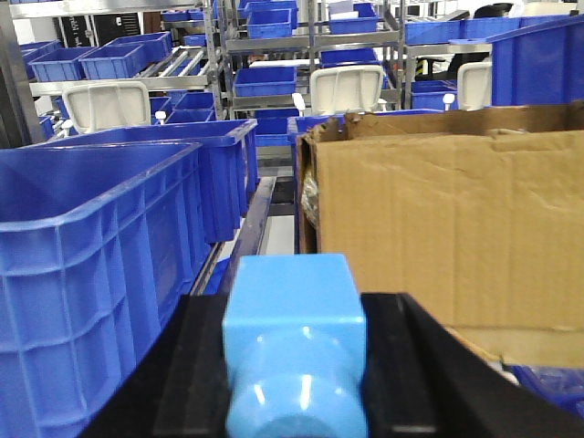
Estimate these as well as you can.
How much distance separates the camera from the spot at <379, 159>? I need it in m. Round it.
0.35 metres
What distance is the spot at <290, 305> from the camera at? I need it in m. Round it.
0.09 metres
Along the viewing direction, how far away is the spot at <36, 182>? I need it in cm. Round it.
65 centimetres
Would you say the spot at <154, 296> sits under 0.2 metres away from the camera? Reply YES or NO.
NO
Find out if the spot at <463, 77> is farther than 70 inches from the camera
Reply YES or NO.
YES
